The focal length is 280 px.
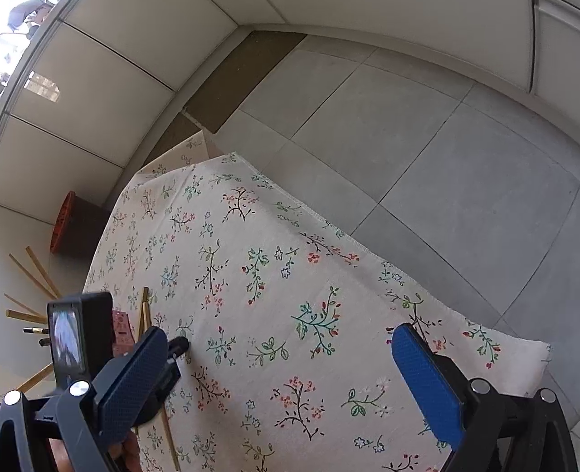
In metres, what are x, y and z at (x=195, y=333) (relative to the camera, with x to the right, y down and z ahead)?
(-0.105, 0.108, 0.287)

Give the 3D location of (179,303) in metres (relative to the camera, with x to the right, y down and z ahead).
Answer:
(-0.135, 0.082, 0.316)

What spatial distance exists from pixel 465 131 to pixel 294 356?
50.6cm

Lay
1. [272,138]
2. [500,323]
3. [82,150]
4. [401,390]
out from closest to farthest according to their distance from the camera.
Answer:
[401,390] → [500,323] → [272,138] → [82,150]

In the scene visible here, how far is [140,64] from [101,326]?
1.10 meters

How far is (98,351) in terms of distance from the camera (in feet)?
0.49

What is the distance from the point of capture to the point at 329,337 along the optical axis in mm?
206

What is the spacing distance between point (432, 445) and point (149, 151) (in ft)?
4.41

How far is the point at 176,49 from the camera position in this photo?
883mm

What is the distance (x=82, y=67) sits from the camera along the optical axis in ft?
2.25

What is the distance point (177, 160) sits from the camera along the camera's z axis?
530 millimetres

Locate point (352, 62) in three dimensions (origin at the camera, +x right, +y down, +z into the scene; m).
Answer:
(0.172, -0.476, 0.647)

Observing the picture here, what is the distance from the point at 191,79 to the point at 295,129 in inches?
27.40

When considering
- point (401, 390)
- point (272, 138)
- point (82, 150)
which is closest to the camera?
point (401, 390)

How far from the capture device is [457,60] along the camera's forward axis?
41.2 cm

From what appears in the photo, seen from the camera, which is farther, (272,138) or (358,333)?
(272,138)

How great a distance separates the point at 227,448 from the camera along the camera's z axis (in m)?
0.22

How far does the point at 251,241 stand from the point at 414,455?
24.3 cm

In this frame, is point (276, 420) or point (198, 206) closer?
point (276, 420)

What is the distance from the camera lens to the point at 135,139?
3.389ft

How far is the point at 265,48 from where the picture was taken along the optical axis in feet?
2.97

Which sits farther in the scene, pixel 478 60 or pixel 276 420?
pixel 478 60

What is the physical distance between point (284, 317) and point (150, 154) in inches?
46.24
